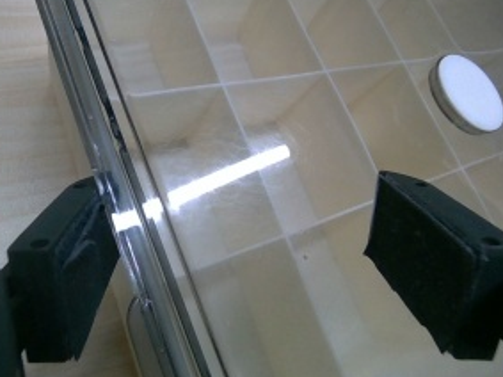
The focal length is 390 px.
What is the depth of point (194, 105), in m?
0.16
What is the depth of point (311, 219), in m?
0.20
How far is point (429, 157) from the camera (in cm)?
20.1
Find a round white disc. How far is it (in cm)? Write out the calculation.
Position in the image: (466, 93)
Endpoints: (435, 64), (498, 126)
Span in the image = √((498 − 435)² + (126 − 64)²) = 88 px
True span ≈ 3.5 cm
Distance from the camera = focal length × true span / span in the image = 390 × 3.5 / 88 = 15.5 cm
